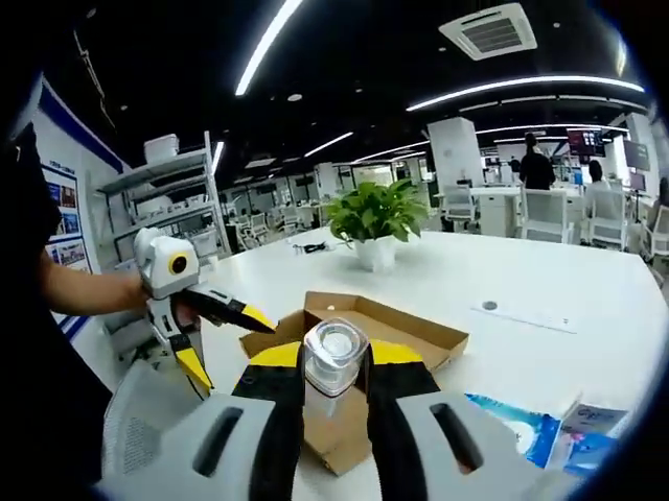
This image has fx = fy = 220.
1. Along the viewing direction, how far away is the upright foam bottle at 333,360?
9.6 cm
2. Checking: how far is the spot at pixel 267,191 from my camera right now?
616.7 cm
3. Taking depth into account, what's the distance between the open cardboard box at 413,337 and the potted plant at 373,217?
40.3 cm
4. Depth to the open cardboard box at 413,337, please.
39.9 cm
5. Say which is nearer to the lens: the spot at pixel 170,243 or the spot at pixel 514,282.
the spot at pixel 170,243
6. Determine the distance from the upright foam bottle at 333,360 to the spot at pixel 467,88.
424.5 cm
